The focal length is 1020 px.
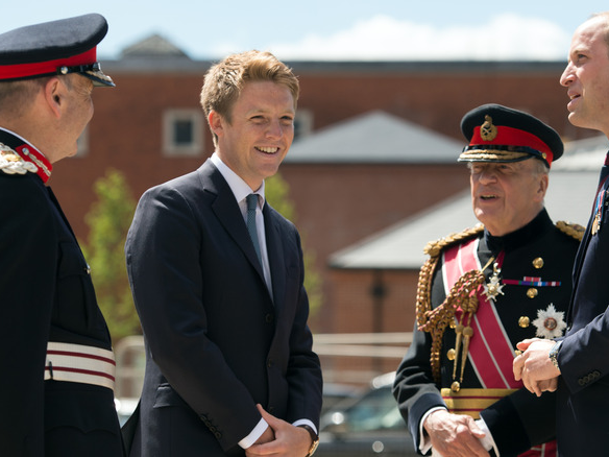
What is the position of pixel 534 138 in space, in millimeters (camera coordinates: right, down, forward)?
(989, -388, 4378)

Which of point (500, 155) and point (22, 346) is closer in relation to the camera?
point (22, 346)

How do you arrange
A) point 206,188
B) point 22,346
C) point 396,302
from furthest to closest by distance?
point 396,302
point 206,188
point 22,346

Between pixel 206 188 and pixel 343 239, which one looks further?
pixel 343 239

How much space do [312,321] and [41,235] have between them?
29.7 m

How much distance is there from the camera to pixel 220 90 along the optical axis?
3851 mm

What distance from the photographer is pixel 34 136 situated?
3.26 metres

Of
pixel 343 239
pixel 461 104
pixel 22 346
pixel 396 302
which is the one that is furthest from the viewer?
pixel 461 104

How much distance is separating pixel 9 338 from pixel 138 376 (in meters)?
11.5

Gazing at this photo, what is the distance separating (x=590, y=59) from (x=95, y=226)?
29237 mm

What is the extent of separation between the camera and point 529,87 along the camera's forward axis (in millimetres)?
37176

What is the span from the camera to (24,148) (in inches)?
127

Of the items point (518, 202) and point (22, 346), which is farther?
point (518, 202)

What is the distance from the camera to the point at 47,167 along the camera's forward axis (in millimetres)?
3268

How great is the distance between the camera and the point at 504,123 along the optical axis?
4.35m

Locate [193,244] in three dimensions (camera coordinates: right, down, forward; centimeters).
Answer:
(-39, 6, 361)

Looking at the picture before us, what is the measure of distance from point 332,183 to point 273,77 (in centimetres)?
2832

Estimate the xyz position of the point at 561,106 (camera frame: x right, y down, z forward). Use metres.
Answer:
(9.22, -4.36, 36.47)

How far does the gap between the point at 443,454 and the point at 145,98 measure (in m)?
35.4

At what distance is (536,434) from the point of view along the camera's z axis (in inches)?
156

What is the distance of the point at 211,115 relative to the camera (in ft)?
12.8

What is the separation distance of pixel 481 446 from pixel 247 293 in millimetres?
1131

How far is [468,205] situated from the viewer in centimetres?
2277
